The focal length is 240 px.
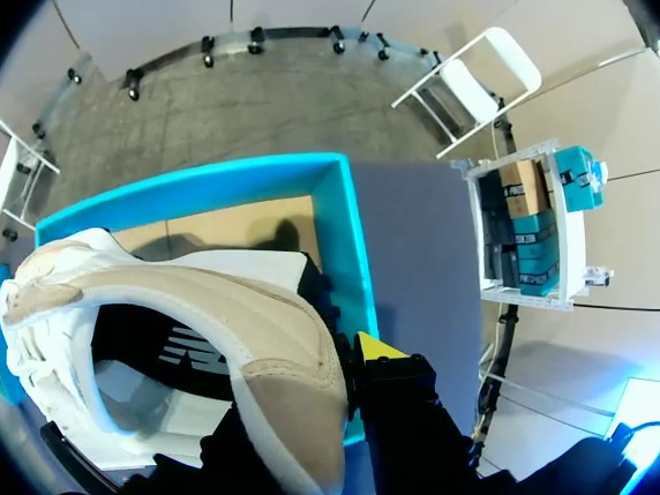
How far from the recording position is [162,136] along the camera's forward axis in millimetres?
938

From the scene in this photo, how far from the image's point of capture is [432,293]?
39.4cm

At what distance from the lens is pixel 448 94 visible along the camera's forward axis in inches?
57.45

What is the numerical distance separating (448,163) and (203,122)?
45.61 inches

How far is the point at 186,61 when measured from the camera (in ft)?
3.135

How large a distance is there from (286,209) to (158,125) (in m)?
1.203

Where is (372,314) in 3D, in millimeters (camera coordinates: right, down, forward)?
(37, 60, 210)

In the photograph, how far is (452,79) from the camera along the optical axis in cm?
90.8

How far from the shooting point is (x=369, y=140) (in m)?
1.242

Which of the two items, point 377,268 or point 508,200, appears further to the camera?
point 508,200

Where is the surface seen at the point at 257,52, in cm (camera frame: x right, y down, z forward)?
(-45.3, -118.4, 107.9)

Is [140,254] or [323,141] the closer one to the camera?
[140,254]

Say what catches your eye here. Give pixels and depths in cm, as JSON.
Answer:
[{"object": "box", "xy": [338, 222], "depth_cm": 23.9}]

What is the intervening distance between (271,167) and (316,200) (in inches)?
4.36

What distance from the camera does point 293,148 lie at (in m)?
1.128

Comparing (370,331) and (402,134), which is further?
(402,134)

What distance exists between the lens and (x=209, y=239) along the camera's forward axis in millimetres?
297

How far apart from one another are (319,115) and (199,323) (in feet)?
4.327
